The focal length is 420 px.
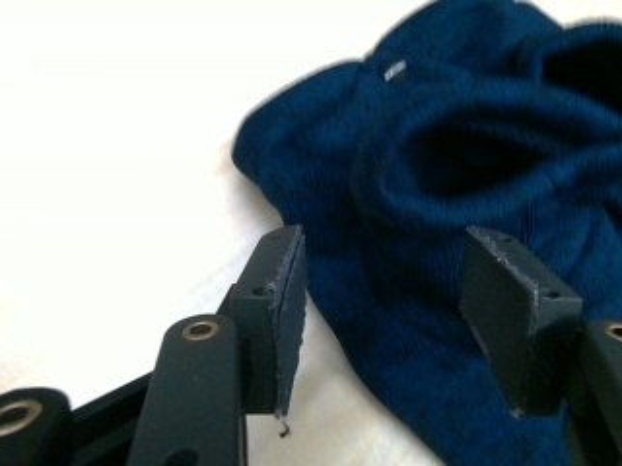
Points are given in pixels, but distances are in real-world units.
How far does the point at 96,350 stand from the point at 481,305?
126 millimetres

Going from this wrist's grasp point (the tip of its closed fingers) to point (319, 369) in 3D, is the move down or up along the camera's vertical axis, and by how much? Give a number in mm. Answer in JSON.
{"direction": "down", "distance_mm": 39}

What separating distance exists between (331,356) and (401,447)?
3.7 centimetres

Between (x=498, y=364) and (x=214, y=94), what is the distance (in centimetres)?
16.8

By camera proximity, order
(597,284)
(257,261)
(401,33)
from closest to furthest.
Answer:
(257,261), (597,284), (401,33)

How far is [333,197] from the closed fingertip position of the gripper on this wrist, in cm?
4.2

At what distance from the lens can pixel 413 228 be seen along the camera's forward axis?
103mm

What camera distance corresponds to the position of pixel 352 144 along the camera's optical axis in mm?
159

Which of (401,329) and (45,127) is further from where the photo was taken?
(45,127)

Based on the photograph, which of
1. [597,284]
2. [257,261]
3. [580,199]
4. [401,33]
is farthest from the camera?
[401,33]

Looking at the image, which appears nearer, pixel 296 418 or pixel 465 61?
pixel 296 418

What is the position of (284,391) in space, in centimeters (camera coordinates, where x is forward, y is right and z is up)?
(7.9, -0.5, -2.9)

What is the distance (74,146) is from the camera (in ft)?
0.600

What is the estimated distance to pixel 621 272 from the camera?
0.143 m

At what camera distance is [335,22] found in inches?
8.70

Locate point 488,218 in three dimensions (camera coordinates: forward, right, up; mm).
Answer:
(101, 44, 4)

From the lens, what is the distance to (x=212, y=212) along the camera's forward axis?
0.170 m

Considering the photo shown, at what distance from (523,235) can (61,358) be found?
0.492 feet

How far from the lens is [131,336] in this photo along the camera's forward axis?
149 millimetres

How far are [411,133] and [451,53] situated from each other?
92 mm

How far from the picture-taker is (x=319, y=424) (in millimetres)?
137

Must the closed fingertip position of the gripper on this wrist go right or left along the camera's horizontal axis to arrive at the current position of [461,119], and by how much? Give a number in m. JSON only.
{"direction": "right", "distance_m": 0.024}

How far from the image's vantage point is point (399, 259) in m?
0.117

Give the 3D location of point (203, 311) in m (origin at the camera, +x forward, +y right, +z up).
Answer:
(0.153, -0.038, -0.028)

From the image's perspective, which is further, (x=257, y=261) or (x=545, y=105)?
(x=545, y=105)

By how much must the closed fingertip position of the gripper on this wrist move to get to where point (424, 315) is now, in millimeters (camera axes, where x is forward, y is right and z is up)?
(22, 17, -19)

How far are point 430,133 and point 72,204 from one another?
137 millimetres
